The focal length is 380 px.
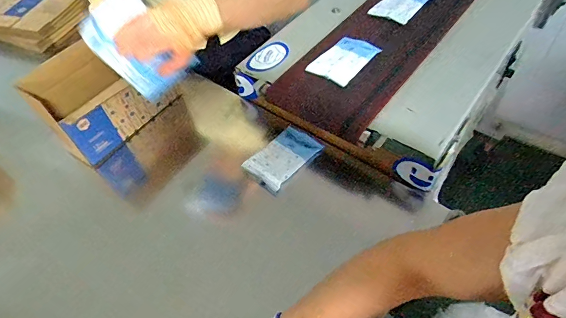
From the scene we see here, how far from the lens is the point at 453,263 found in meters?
0.37

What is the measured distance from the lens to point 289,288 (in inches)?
40.79

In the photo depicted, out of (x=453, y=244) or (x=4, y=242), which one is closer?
(x=453, y=244)

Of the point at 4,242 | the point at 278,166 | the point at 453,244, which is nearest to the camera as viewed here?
the point at 453,244

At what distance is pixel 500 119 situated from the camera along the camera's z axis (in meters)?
1.66

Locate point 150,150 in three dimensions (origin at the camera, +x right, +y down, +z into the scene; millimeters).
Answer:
(-293, -18, 832)

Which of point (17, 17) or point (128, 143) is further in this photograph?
point (17, 17)

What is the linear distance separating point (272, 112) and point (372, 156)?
23.1 cm

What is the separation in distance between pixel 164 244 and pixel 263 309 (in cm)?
33.1

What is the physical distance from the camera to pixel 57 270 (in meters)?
0.98

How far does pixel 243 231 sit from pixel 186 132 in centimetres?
30.9

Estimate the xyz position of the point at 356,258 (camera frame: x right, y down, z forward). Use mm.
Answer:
(85, 115, 436)

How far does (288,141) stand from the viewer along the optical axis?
72.4 cm

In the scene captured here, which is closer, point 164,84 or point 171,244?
point 164,84

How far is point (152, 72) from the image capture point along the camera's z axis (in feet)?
1.82

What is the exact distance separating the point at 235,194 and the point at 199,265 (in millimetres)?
234

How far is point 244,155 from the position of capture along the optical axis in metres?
1.04

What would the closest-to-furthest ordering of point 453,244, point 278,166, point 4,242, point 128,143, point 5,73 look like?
point 453,244, point 278,166, point 128,143, point 4,242, point 5,73

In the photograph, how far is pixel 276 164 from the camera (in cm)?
68.5

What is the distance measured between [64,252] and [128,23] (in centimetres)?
71.9

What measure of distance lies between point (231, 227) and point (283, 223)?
14.5 cm

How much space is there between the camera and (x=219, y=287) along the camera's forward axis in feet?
3.41

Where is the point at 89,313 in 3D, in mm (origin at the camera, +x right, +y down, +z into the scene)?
(-519, 415, 1010)
